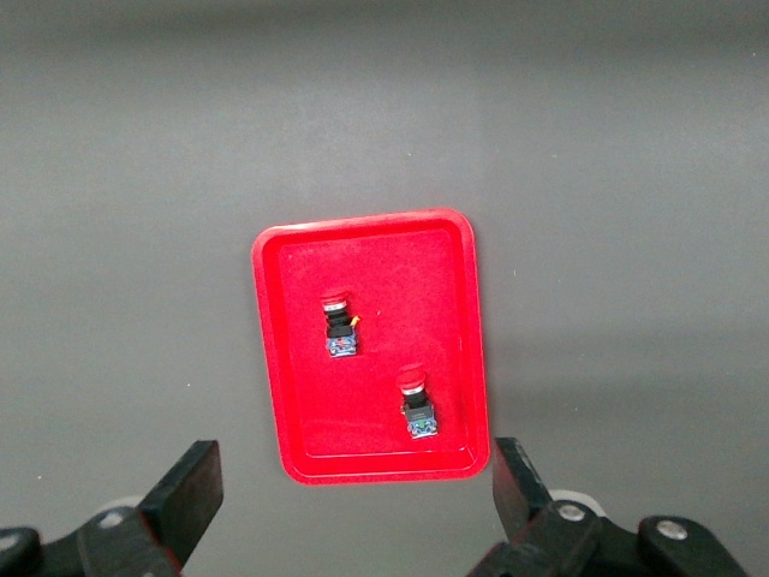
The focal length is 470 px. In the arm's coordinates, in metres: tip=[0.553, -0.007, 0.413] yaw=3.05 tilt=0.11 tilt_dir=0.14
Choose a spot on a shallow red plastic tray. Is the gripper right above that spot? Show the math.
Shallow red plastic tray: pixel (404, 267)
Going straight down, the gripper lands at: (416, 305)
Error right in the image ≈ -0.014 m
Error up in the image ≈ 0.048 m
Image right, in the arm's axes = (cos(yaw), sin(yaw)) = (cos(3.05), sin(3.05)) = (-0.996, 0.091)
Image up, in the arm's axes = (-sin(yaw), cos(yaw)) = (-0.091, -0.996)
Move = error right × image right + error up × image up = -0.014 × (-0.996, 0.091) + 0.048 × (-0.091, -0.996) = (0.010, -0.049) m
Target = tip + move = (0.553, -0.007) + (0.010, -0.049) = (0.563, -0.056) m
Length of the move = √(0.010² + (-0.049)²) = 0.050 m
Lined up (within 0.02 m)? 0.050 ≥ 0.02, so no
